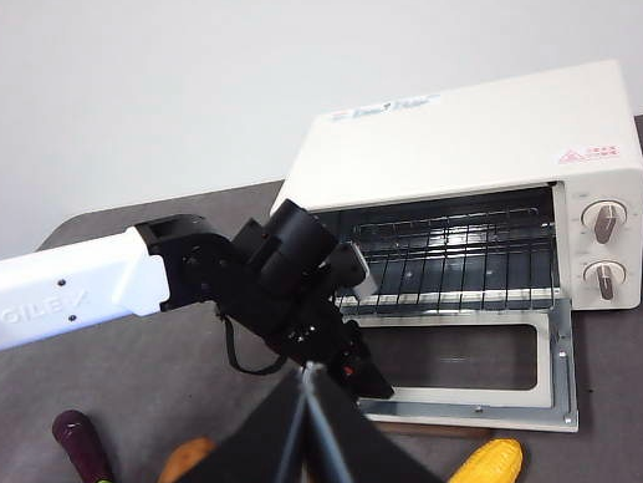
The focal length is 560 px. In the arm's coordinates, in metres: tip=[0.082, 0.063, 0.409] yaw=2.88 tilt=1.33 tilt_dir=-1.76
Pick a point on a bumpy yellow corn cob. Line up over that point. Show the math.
Bumpy yellow corn cob: pixel (490, 472)
Spot straight below the gripper: below the image
Gap right in the image ≈ 0.065 m
Gap up in the image ≈ 0.199 m
Image right, in the arm's axes = (cos(yaw), sin(yaw)) = (cos(2.88), sin(2.88)) = (-0.966, 0.259)
Image up, in the arm's axes = (-sin(yaw), cos(yaw)) = (-0.259, -0.966)
Move = gap right * image right + gap up * image up = 0.065 * (-0.966, 0.259) + 0.199 * (-0.259, -0.966) = (-0.114, -0.175) m
Goal = tip + move = (0.082, 0.063) + (-0.114, -0.175) = (-0.032, -0.112) m
Length of the move = sqrt((-0.114)^2 + (-0.175)^2) = 0.209 m
Lined up before the move (within 0.02 m)? 0.209 >= 0.02, so no
